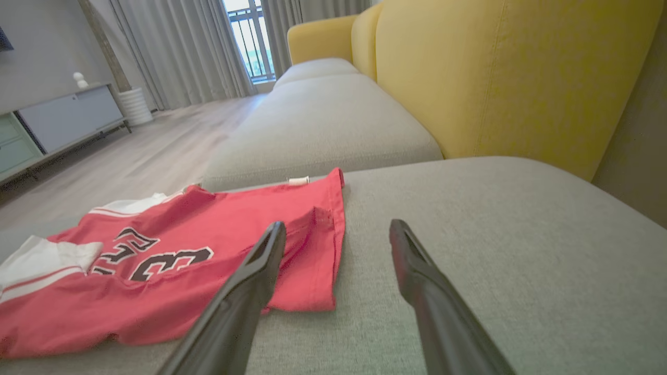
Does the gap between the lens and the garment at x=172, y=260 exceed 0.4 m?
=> nope
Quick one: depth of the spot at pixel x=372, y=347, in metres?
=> ~0.17 m
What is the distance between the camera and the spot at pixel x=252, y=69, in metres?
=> ~3.36 m
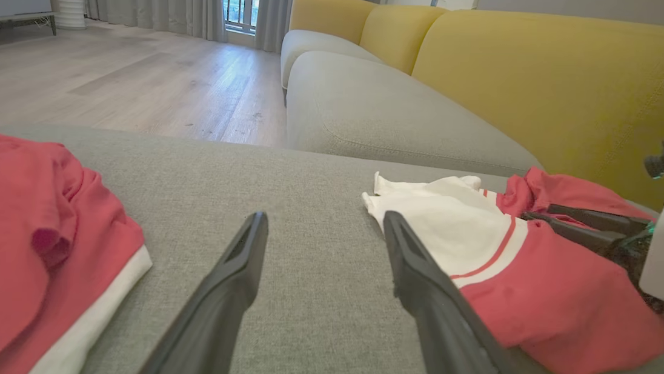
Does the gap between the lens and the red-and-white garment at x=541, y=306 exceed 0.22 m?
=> nope
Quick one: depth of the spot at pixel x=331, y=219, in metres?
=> ~0.24 m
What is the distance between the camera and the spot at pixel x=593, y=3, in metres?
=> ~0.99 m
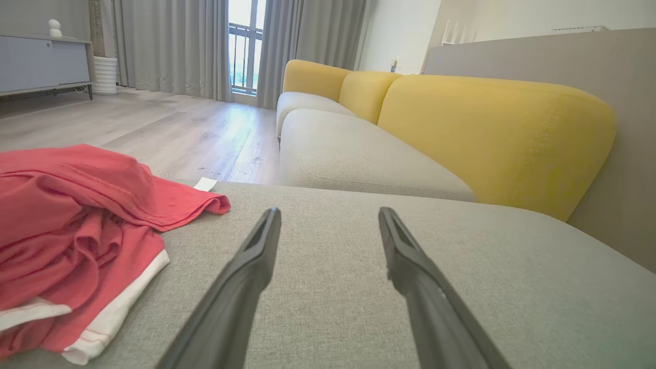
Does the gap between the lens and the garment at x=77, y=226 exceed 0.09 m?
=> yep
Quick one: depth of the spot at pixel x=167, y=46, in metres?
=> ~2.98 m
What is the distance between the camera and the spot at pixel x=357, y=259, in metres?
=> ~0.27 m
